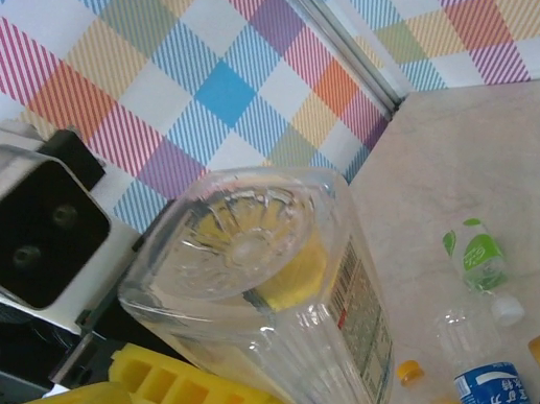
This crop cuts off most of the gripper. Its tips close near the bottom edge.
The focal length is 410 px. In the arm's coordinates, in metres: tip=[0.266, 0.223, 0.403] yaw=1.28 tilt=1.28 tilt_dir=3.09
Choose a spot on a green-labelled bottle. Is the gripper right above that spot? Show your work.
Green-labelled bottle: pixel (478, 256)
Where the gripper would land: below the image
Offset right in the image ≈ -0.036 m
Offset up in the image ≈ 0.288 m
Image right, in the arm's axes = (cos(yaw), sin(yaw)) = (cos(1.28), sin(1.28)) = (0.287, 0.958)
Image up, in the arm's axes = (-sin(yaw), cos(yaw)) = (-0.958, 0.287)
Move = offset right × image right + offset up × image up = -0.036 × (0.287, 0.958) + 0.288 × (-0.958, 0.287) = (-0.286, 0.048) m
Target = tip + move = (0.266, 0.223) + (-0.286, 0.048) = (-0.020, 0.271) m
Distance to move = √((-0.286)² + 0.048²) = 0.290 m
Lined up (within 0.02 m)? 0.290 ≥ 0.02, so no
